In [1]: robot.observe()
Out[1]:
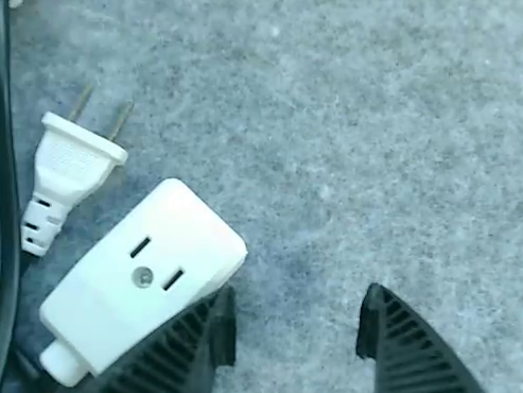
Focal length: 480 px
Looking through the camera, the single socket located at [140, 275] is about 4.9 inches away.
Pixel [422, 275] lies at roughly 5.8 inches from the camera.
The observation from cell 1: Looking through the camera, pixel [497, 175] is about 6.2 inches away.
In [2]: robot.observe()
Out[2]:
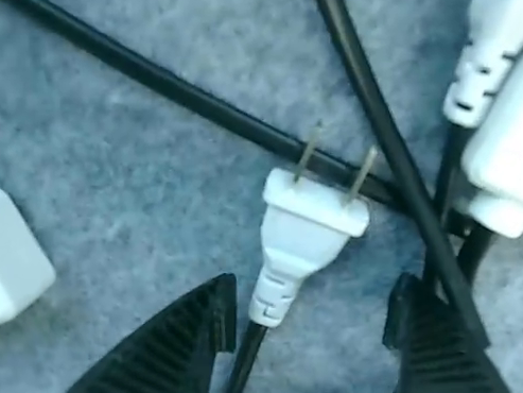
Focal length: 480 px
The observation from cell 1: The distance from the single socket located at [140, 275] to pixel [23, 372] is 1.6 inches.
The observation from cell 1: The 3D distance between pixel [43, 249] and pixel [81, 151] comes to 1.2 inches.
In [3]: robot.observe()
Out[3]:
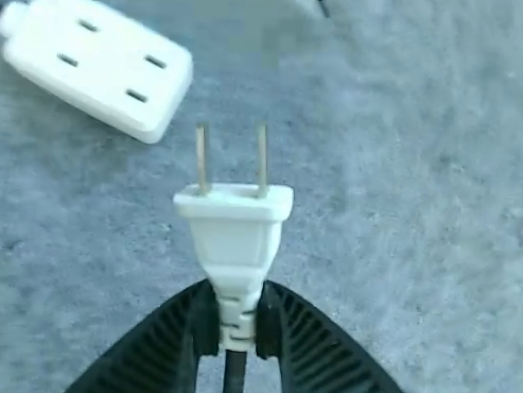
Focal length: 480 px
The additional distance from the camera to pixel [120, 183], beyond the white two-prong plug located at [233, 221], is 1.9 inches.
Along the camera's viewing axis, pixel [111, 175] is 6.2 inches out.
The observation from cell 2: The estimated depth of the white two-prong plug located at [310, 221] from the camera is 4.0 inches.
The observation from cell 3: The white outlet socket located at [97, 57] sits 5.6 inches from the camera.
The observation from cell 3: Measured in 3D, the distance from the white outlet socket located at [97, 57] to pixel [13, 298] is 3.1 inches.
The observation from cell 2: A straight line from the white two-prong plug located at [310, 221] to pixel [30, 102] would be 2.8 inches long.
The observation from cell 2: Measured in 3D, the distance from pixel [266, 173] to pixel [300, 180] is 0.6 inches.
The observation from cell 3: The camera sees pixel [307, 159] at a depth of 6.6 inches.
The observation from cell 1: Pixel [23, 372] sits 5.1 inches from the camera.
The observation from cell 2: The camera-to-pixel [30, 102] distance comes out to 4.6 inches.
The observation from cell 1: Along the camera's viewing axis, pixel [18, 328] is 5.2 inches out.
